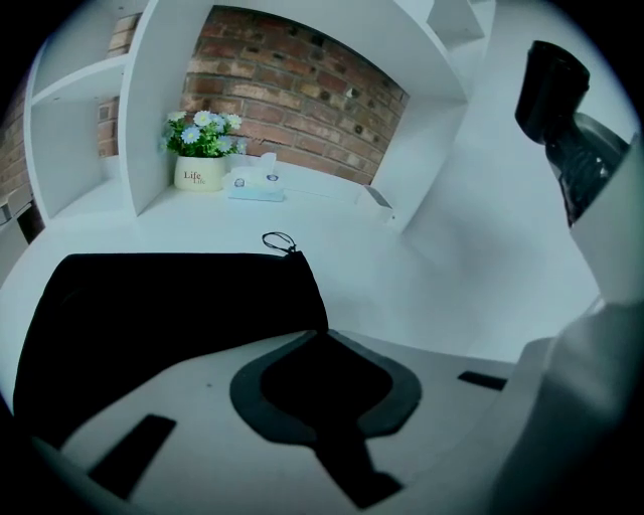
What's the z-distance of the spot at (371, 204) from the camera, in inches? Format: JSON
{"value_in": 19.7}
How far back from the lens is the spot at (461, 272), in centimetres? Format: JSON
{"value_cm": 38.2}
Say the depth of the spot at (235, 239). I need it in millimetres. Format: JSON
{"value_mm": 211}
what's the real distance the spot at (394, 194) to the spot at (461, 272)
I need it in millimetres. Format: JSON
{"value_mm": 356}
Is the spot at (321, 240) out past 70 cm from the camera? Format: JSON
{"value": false}
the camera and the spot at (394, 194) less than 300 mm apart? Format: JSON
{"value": false}
